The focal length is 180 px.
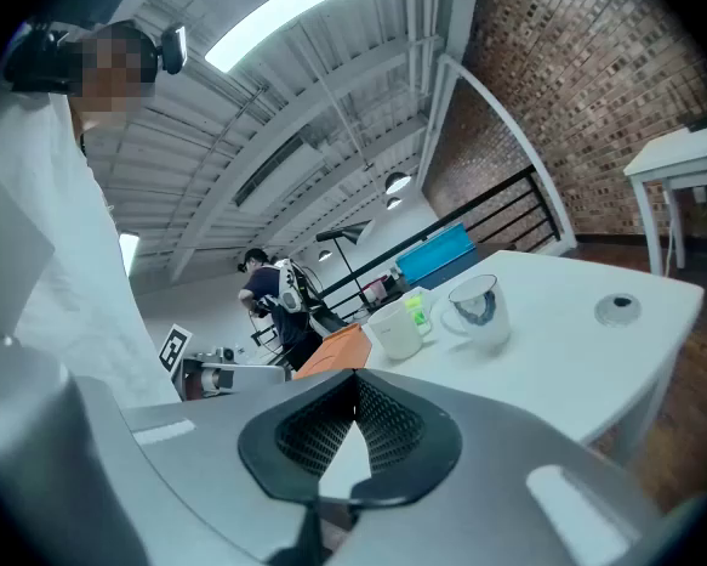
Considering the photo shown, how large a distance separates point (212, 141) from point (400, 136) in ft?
10.21

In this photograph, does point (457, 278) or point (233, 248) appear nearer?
point (457, 278)

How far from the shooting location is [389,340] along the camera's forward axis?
0.36 meters

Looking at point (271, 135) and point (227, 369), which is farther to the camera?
point (271, 135)

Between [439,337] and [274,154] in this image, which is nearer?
[439,337]

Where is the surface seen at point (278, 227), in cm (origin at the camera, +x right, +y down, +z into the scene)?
(-177.7, -130.4, 406.5)

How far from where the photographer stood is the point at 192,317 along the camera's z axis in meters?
3.06

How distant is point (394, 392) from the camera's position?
7.7 centimetres

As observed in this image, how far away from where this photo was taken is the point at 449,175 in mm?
3416

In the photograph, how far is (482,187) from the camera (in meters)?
2.60

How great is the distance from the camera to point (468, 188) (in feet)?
9.93

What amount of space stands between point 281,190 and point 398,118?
8.202 feet

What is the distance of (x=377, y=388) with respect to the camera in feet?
0.27

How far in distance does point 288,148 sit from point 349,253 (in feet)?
12.74

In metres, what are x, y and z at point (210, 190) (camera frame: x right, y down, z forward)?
(-2.109, -1.364, 2.127)

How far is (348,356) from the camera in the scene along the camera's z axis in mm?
391

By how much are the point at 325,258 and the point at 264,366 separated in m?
5.48

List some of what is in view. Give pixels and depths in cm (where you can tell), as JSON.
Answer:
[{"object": "small round cap", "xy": [619, 305]}, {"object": "white cup", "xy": [479, 305], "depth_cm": 22.2}, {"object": "orange tray", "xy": [334, 354]}, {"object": "plain white mug", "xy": [394, 329], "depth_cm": 34.8}]
